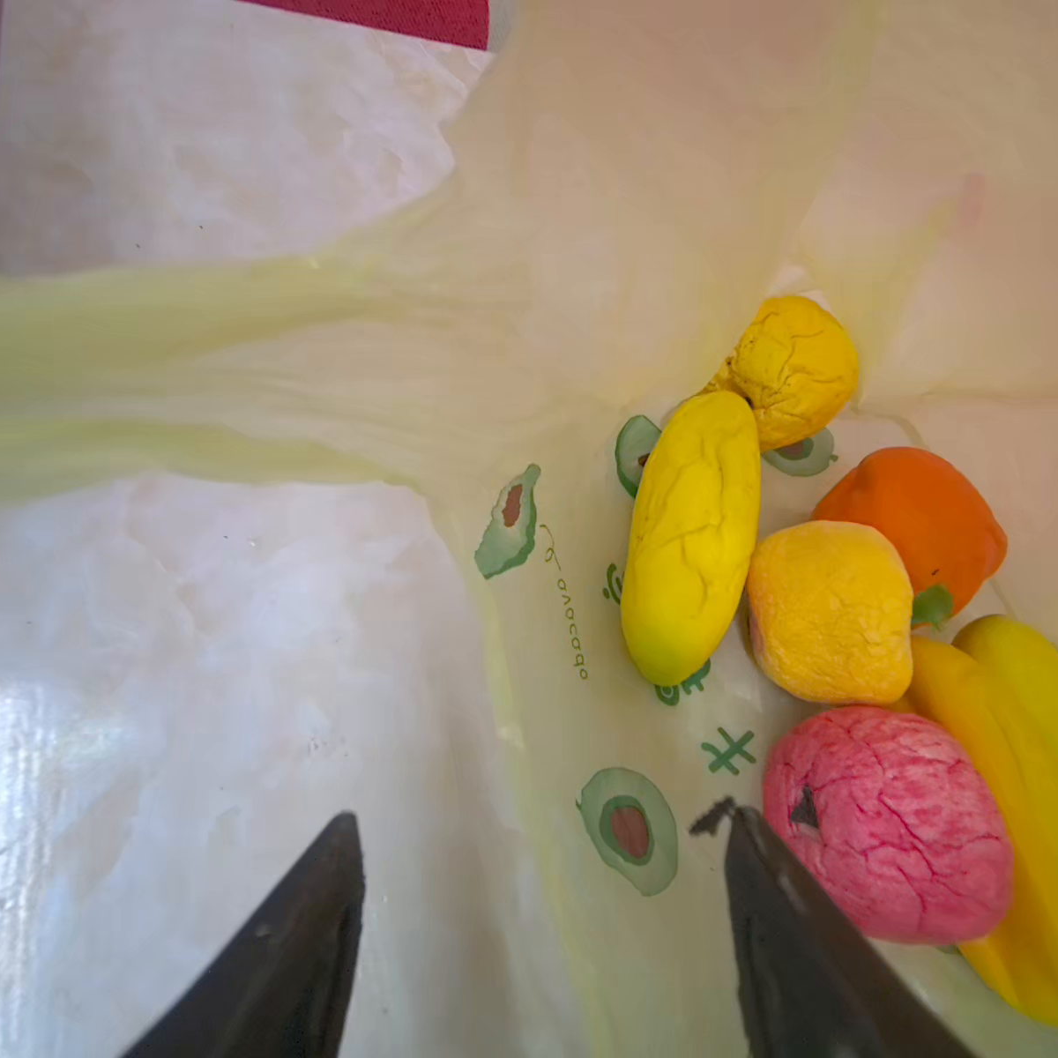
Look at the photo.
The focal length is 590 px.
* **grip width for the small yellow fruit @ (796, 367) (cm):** 5.5
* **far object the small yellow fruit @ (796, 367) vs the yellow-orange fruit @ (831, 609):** small yellow fruit
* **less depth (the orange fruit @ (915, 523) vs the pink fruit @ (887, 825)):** pink fruit
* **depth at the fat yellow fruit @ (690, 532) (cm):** 22.8
